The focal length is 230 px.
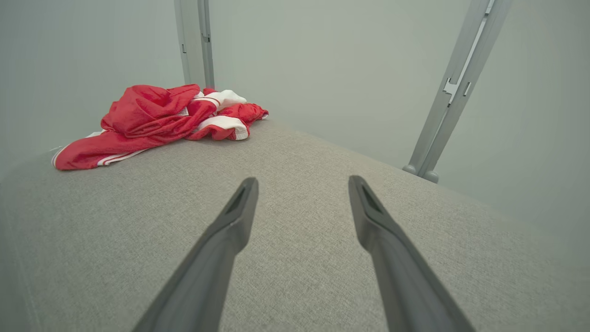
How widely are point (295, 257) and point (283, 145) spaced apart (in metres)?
0.25

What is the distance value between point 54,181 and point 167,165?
6.23 inches

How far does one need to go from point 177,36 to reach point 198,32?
0.11 m

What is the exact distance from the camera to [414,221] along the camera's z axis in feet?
0.94

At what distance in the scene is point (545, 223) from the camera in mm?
550

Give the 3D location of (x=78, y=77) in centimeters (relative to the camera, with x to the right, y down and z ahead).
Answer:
(-72.2, -29.6, 72.7)

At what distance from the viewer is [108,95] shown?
0.81 meters

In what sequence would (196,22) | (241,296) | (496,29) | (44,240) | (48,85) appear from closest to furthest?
(241,296) < (44,240) < (496,29) < (48,85) < (196,22)

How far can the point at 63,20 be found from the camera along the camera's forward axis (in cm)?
64.6

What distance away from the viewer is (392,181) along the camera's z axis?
370 millimetres

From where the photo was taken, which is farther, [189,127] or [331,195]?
[189,127]

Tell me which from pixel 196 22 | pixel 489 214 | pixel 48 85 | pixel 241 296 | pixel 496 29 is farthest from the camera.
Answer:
pixel 196 22

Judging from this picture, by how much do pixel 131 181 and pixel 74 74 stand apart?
71.4 cm

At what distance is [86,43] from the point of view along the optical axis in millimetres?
711

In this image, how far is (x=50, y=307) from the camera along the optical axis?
19.1 cm

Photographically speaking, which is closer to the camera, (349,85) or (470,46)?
(470,46)

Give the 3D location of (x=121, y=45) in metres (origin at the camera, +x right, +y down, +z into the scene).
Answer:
(-0.619, -0.434, 0.791)

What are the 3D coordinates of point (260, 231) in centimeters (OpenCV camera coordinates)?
(-3.8, 7.4, 25.5)

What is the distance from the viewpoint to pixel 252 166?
1.193ft

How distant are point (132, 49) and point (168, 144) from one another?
68.0 cm

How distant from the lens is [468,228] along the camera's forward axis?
0.29 m

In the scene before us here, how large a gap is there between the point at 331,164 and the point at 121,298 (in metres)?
0.32

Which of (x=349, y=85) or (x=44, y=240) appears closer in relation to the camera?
(x=44, y=240)
